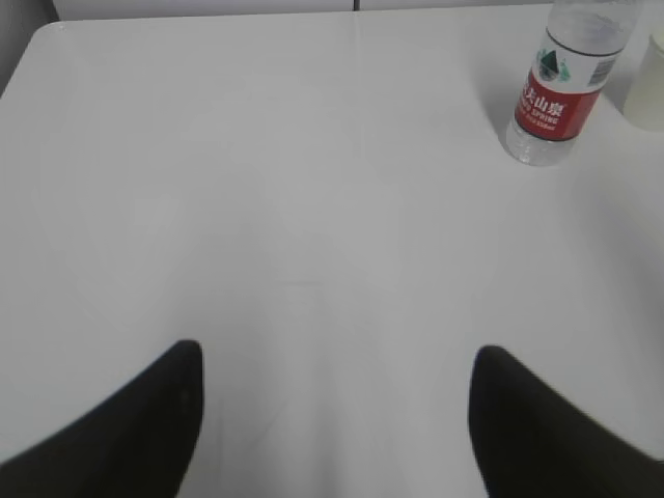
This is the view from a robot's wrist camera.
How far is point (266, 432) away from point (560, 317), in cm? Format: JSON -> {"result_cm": 22.4}
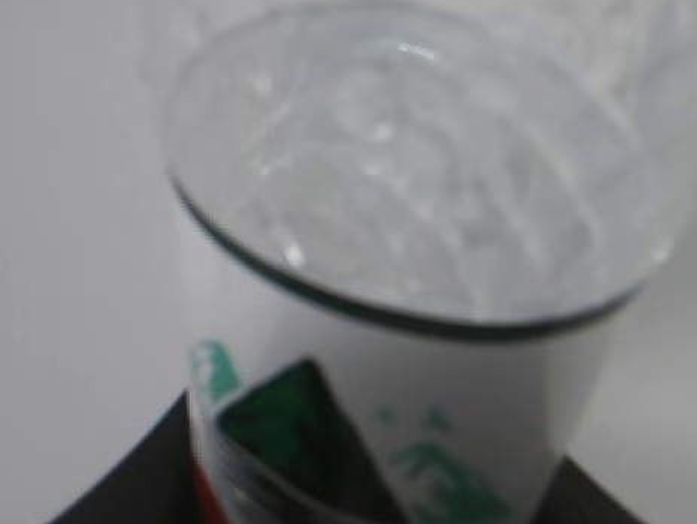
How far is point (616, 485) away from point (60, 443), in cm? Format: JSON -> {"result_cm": 21.9}
